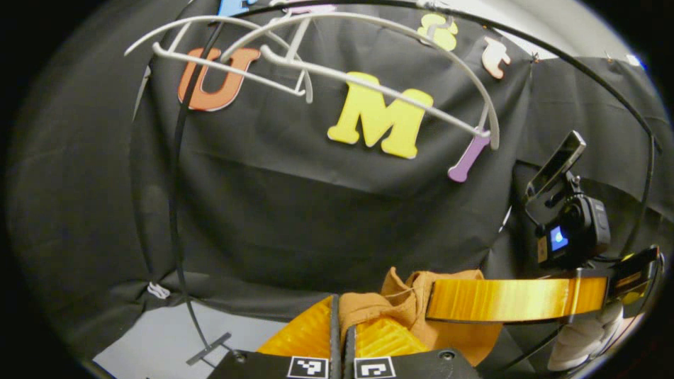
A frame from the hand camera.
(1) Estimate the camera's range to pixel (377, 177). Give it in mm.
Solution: about 790 mm
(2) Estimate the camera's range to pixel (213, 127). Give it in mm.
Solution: about 660 mm
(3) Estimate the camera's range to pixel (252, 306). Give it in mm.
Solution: about 945 mm
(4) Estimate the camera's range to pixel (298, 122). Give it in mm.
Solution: about 700 mm
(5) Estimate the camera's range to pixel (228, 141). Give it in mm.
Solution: about 683 mm
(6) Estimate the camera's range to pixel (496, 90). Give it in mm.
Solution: about 689 mm
